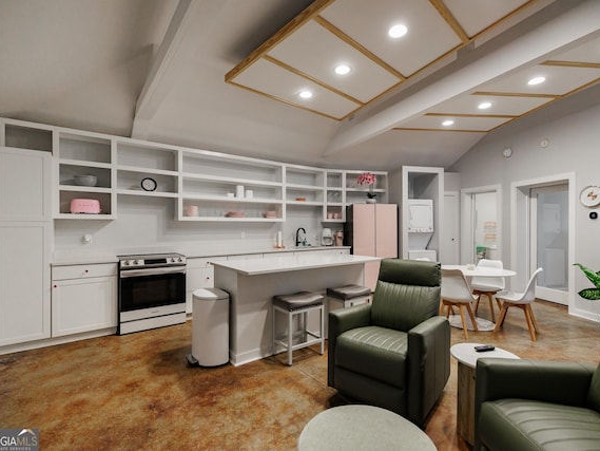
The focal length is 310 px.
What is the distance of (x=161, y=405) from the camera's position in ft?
7.48

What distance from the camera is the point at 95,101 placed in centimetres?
373

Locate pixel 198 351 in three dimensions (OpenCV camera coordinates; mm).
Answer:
(-921, 1148, 2860)

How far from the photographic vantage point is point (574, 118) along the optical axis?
4.35 m

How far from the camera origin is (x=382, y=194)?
654cm

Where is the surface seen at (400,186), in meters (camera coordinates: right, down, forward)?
(2.00, -0.77, 6.08)

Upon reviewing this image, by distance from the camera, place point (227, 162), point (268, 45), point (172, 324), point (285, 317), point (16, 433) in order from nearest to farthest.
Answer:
point (16, 433)
point (268, 45)
point (285, 317)
point (172, 324)
point (227, 162)

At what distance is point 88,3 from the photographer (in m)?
2.30

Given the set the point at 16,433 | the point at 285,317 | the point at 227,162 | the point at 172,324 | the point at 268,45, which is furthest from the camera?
the point at 227,162

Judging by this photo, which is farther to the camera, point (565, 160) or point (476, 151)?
point (476, 151)

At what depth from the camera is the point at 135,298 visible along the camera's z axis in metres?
3.76

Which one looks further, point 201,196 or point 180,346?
point 201,196

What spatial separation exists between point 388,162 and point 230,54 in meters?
3.93

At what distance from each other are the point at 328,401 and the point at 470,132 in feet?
16.9

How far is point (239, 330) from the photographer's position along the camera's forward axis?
2.91 metres

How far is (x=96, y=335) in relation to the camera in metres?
3.69

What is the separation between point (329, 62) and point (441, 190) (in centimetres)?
395

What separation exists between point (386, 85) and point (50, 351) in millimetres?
4535

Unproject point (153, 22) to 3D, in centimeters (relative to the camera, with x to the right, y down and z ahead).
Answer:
(-133, -184, 285)

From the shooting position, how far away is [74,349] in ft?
10.9

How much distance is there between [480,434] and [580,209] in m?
4.37

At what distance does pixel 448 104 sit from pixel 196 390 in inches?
166

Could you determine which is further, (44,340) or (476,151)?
(476,151)
